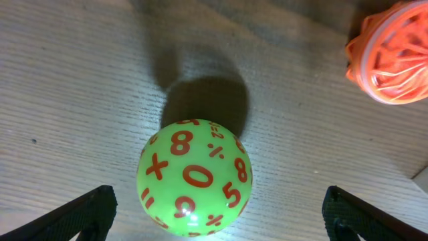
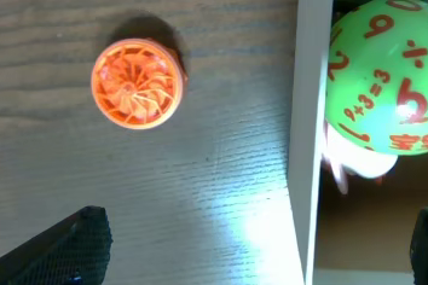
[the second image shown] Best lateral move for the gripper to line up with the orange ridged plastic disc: left.
